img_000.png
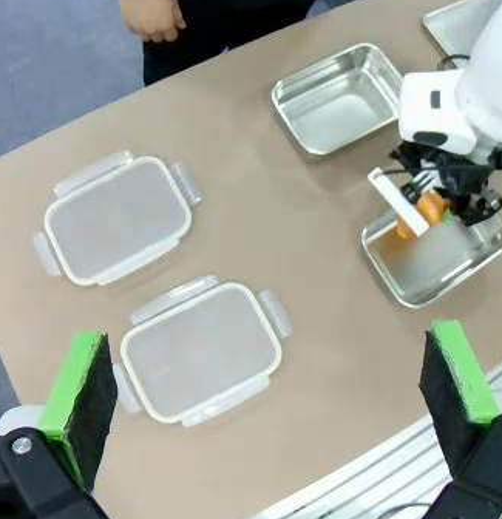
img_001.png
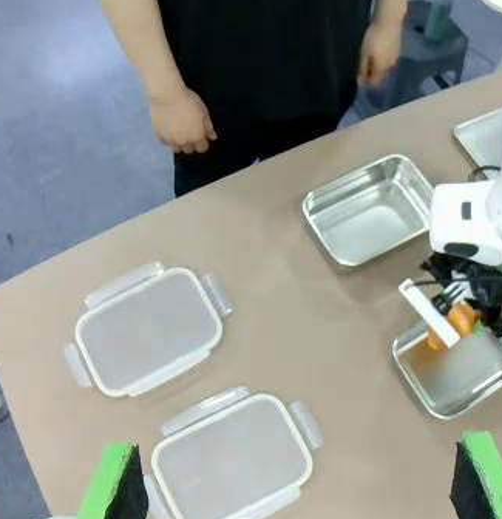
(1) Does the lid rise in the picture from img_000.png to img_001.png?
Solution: No
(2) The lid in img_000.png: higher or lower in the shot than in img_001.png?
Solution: Higher
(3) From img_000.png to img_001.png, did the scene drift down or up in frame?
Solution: Down
